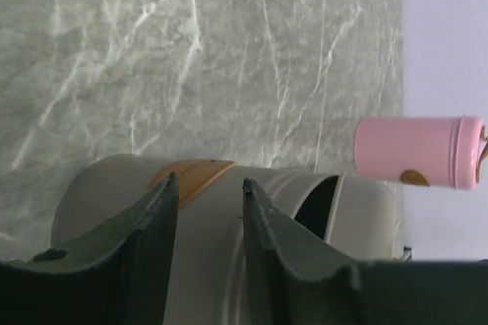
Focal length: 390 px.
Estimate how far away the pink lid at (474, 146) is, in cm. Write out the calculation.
Physical span ≈ 9.7 cm
Edge pixels: (467, 188), (479, 119)
Apparent span = √((479 - 467)² + (188 - 119)²) = 70 px
Distance from the camera = focal length × physical span / apparent span = 390 × 9.7 / 70 = 54.0 cm
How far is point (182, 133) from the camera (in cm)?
31.7
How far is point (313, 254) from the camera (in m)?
0.077
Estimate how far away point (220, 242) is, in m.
0.164
